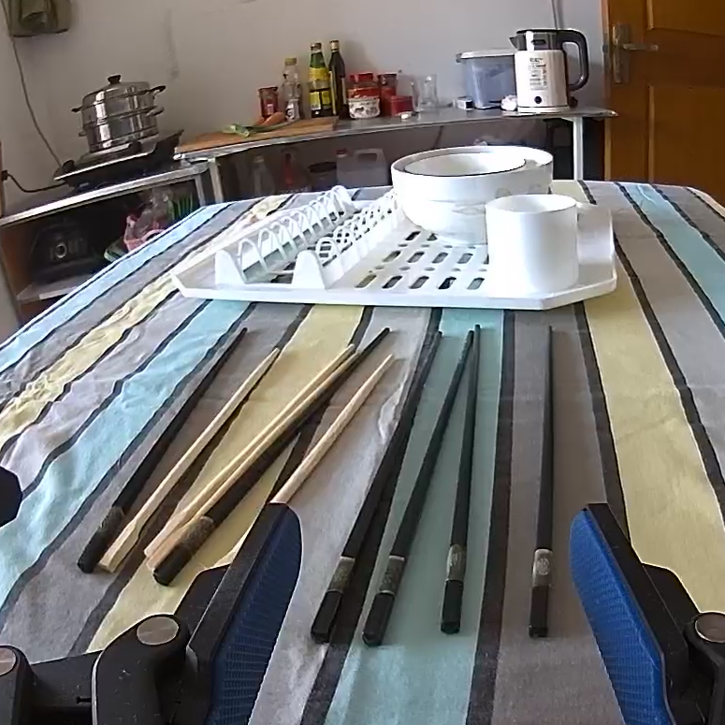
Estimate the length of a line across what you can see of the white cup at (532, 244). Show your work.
Actual size ≈ 6.5 cm
Edge pixels: (488, 245), (578, 243)
Apparent size = √((578 − 488)² + (245 − 243)²) = 90 px
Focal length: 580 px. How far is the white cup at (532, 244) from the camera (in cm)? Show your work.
Depth = focal length × actual size / apparent size = 580 × 6.5 / 90 = 41.9 cm
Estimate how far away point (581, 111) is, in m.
1.419
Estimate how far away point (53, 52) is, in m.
1.471
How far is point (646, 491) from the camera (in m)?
0.244
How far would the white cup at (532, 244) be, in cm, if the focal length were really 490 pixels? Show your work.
Depth = focal length × actual size / apparent size = 490 × 6.5 / 90 = 35.4 cm
